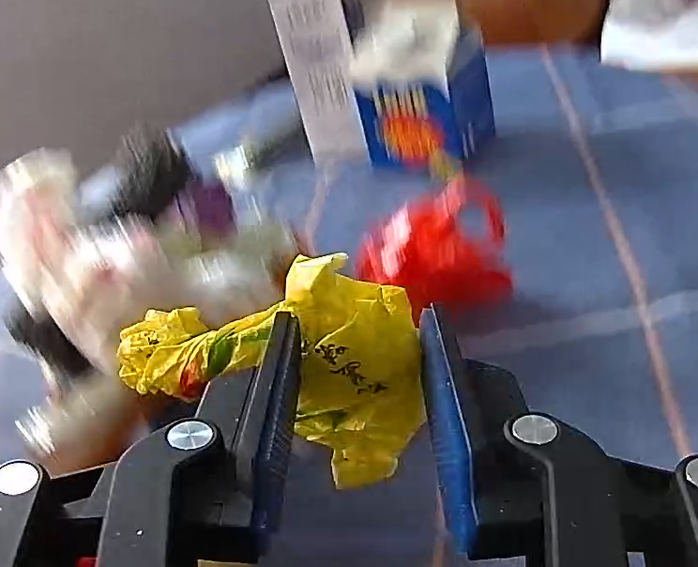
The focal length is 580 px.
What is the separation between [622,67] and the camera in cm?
42.1

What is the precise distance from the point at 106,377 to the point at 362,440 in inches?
5.09

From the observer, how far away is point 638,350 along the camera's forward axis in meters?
0.23

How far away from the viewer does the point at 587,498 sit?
2.66 inches

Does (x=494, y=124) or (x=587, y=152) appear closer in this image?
(x=587, y=152)

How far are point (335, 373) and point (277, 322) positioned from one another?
0.65 inches

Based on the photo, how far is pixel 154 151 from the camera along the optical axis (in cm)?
26.4

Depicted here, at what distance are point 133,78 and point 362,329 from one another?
184.4cm

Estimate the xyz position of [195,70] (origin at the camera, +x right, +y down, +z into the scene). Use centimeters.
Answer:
(-56.4, -75.8, 195.1)

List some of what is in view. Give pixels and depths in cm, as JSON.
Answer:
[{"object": "yellow plastic bag", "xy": [351, 372], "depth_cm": 11.9}, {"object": "white box", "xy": [318, 76], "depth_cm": 39.6}, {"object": "blue tablecloth", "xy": [689, 315], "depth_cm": 22.8}, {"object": "blue carton", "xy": [426, 109], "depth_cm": 35.9}, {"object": "red plastic bag", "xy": [440, 245], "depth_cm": 24.7}]

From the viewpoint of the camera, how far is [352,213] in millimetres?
371

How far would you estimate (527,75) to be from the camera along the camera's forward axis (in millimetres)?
456

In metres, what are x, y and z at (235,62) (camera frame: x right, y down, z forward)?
(-0.453, -0.863, 2.140)

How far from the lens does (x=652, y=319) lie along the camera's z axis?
23.5cm

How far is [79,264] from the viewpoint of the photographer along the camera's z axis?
205 millimetres

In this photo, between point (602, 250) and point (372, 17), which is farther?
point (372, 17)

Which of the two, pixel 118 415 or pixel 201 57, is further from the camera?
pixel 201 57

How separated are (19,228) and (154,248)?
0.215ft
